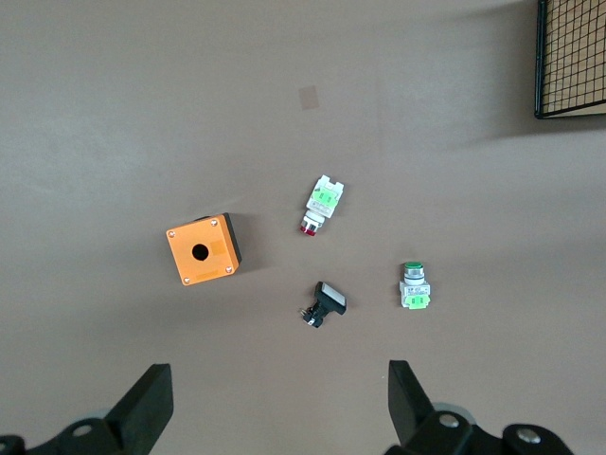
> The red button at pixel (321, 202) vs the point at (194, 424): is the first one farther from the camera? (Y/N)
N.
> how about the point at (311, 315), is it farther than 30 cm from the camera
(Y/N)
Y.
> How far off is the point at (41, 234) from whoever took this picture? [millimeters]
533 mm.
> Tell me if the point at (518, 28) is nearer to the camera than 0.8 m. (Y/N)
Y.
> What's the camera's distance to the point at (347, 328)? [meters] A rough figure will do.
0.56 m.
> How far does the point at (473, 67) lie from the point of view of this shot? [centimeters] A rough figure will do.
50 cm.
